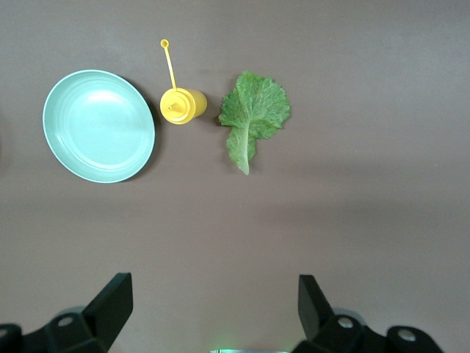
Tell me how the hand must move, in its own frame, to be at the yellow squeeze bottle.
58mm to the left, 129mm up, 218mm forward.
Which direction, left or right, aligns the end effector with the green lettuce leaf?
Right.
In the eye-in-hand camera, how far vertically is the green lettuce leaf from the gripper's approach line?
143mm up.
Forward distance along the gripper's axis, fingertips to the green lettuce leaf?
349mm.
